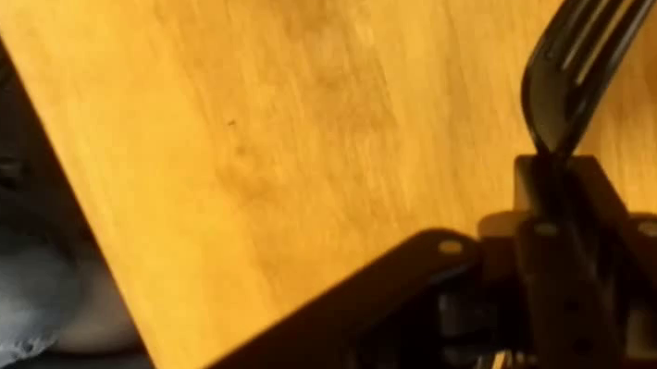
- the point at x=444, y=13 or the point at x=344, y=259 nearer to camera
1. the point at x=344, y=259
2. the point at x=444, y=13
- 2. the point at x=444, y=13
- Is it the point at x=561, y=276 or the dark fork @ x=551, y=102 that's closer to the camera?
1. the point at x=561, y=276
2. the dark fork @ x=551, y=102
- 1. the point at x=561, y=276
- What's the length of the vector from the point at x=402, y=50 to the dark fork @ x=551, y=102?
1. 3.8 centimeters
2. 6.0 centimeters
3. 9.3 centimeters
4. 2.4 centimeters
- 2. 6.0 centimeters
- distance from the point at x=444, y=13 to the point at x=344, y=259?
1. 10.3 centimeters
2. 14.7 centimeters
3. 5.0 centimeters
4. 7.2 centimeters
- 1. 10.3 centimeters
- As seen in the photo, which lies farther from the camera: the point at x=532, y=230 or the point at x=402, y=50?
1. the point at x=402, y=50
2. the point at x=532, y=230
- 1. the point at x=402, y=50
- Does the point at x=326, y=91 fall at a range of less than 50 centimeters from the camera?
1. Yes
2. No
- 1. Yes
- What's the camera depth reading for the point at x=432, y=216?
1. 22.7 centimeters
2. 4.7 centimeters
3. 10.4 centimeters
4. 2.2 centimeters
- 1. 22.7 centimeters
